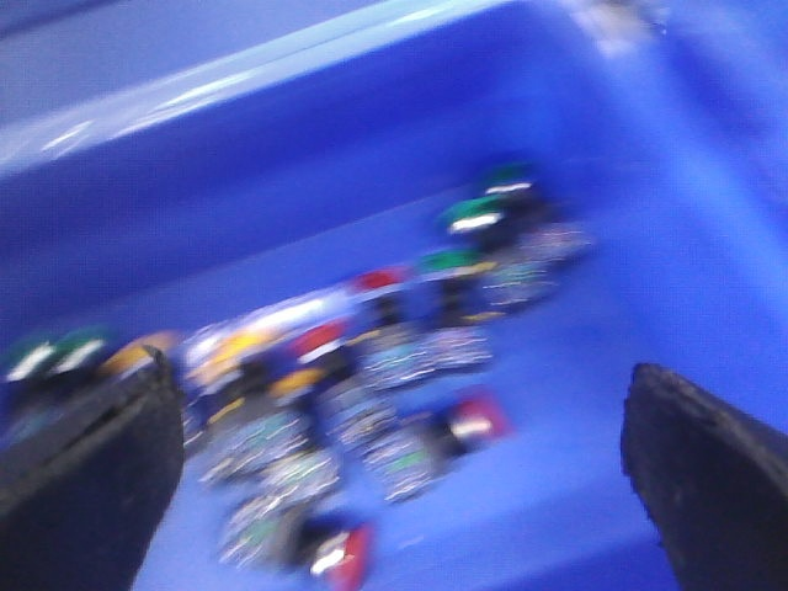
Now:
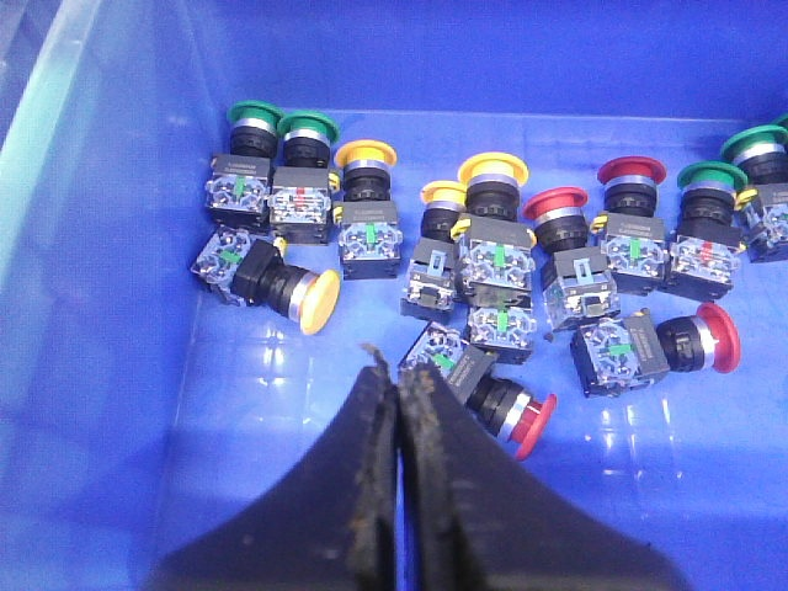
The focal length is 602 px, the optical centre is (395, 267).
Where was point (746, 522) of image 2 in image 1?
[554, 570]
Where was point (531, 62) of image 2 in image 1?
[256, 218]
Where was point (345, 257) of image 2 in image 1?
hidden
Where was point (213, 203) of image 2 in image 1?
hidden
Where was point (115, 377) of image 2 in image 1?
out of view
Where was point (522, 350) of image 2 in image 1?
[321, 494]
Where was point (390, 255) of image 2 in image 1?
hidden
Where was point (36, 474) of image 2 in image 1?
out of view
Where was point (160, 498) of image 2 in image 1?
out of view
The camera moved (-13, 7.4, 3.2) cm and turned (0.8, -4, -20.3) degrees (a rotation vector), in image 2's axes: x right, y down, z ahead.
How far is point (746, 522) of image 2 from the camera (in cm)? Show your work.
In image 1: (554, 570)
Lens distortion: small
Corrected for the turn = (554, 570) rotated by (-0.8, 4, 20.3) degrees = (480, 630)
Shift in x = 480 - 746 = -266 px
Pixels from centre = 480 - 395 = 85 px
Depth = (focal length * move right - pixels from centre * move ahead) / shift = (602 * (-13) - 85 * 3.2) / (-266) = (-7826 - 272) / (-266) = -8098 / (-266) = 30.4 cm
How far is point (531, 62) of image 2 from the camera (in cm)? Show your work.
In image 1: (256, 218)
Lens distortion: small
Corrected for the turn = (256, 218) rotated by (-0.8, 4, 20.3) degrees = (323, 190)
Shift in x = 323 - 531 = -208 px
Pixels from centre = 323 - 395 = -72 px
Depth = (focal length * move right - pixels from centre * move ahead) / shift = (602 * (-13) - (-72) * 3.2) / (-208) = (-7826 - (-230.4)) / (-208) = -7595.6 / (-208) = 36.5 cm
